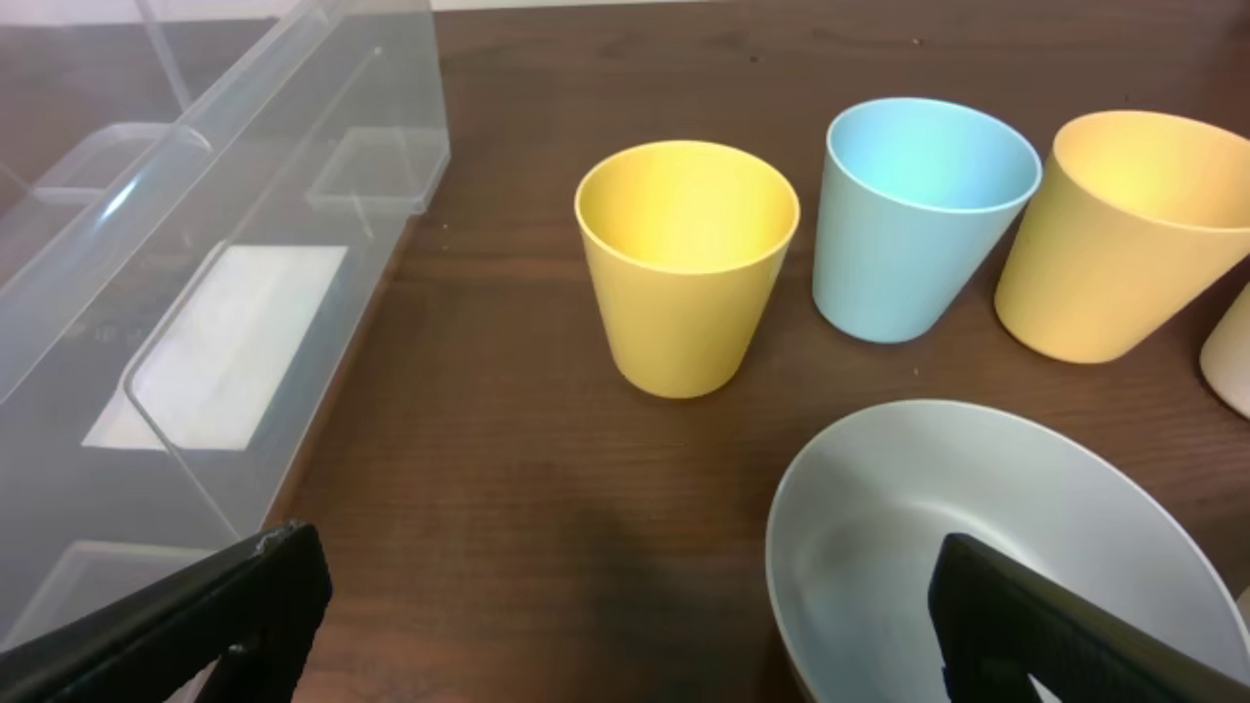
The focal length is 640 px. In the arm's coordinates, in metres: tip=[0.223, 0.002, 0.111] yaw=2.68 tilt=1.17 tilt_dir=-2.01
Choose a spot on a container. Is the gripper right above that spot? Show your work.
Container: pixel (223, 145)
Going straight down, the gripper lands: below the picture
Gap right in the picture ≈ -0.106 m
Gap up in the picture ≈ 0.115 m
Picture right, in the arm's axes = (cos(yaw), sin(yaw)) = (cos(2.68), sin(2.68)) = (-0.895, 0.445)
Picture up, in the arm's axes = (-sin(yaw), cos(yaw)) = (-0.445, -0.895)
Move = gap right × picture right + gap up × picture up = -0.106 × (-0.895, 0.445) + 0.115 × (-0.445, -0.895) = (0.044, -0.150) m
New position = tip + move = (0.223, 0.002) + (0.044, -0.150) = (0.267, -0.148) m
Length of the move = √(0.044² + (-0.150)²) = 0.156 m
Lined up (within 0.02 m)? 0.156 ≥ 0.02, so no
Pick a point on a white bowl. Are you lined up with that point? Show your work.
White bowl: pixel (922, 469)
Going straight down, the gripper lands: below the picture
Gap right in the picture ≈ 0.099 m
Gap up in the picture ≈ 0.078 m
Picture right, in the arm's axes = (cos(yaw), sin(yaw)) = (cos(2.68), sin(2.68)) = (-0.895, 0.445)
Picture up, in the arm's axes = (-sin(yaw), cos(yaw)) = (-0.445, -0.895)
Move = gap right × picture right + gap up × picture up = 0.099 × (-0.895, 0.445) + 0.078 × (-0.445, -0.895) = (-0.123, -0.026) m
New position = tip + move = (0.223, 0.002) + (-0.123, -0.026) = (0.100, -0.024) m
Length of the move = √((-0.123)² + (-0.026)²) = 0.126 m
Lined up (within 0.02 m)? 0.126 ≥ 0.02, so no
